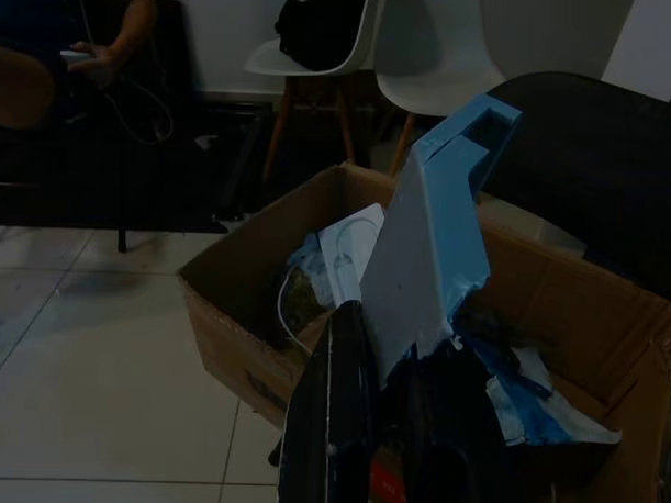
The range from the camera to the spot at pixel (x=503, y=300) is 58.5 centimetres.
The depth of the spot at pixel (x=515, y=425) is 42.7 centimetres.
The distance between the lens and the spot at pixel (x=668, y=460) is 35.5 centimetres.
